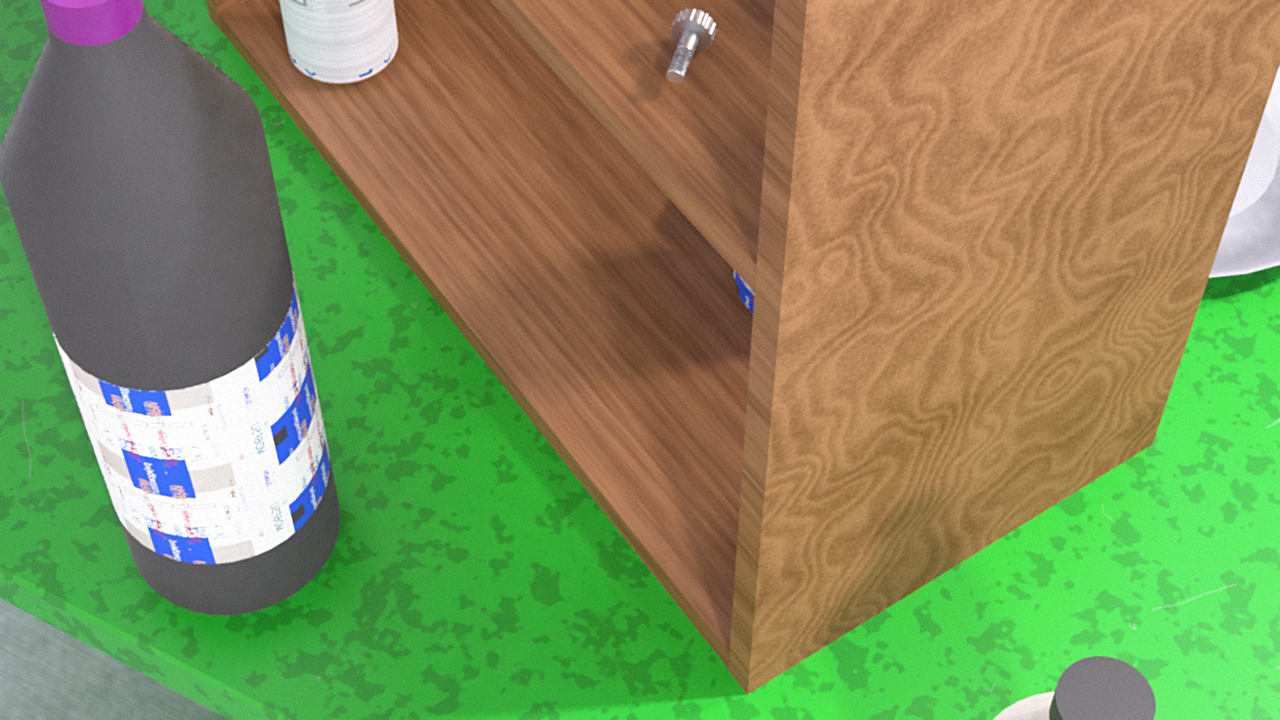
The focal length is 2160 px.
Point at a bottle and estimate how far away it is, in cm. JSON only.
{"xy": [173, 306], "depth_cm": 72.3}
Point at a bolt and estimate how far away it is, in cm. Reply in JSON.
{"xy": [689, 40], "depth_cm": 70.8}
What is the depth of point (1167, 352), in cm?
87.1
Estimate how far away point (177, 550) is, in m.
0.844
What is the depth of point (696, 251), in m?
0.981
